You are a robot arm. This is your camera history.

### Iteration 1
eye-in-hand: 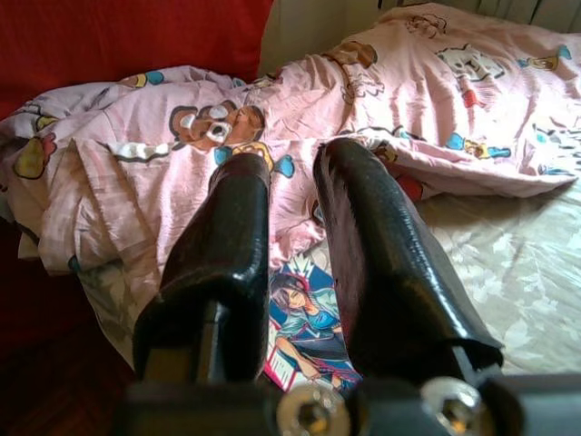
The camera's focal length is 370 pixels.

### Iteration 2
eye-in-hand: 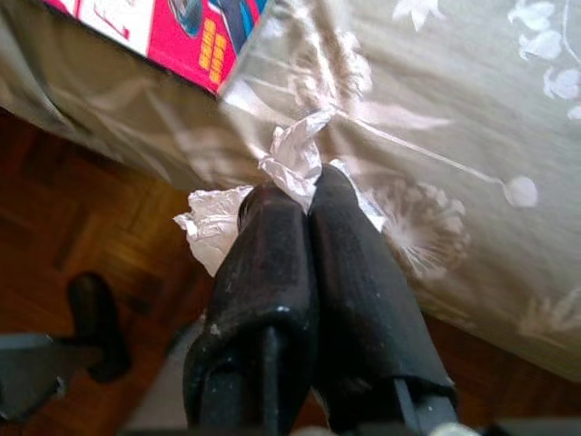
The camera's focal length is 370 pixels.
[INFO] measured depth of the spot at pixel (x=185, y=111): 0.26 meters
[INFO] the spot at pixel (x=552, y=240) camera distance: 0.26 meters
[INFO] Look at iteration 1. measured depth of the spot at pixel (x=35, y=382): 0.81 meters
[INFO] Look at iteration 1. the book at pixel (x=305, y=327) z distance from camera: 0.44 meters
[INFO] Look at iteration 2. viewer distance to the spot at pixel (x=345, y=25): 0.24 meters
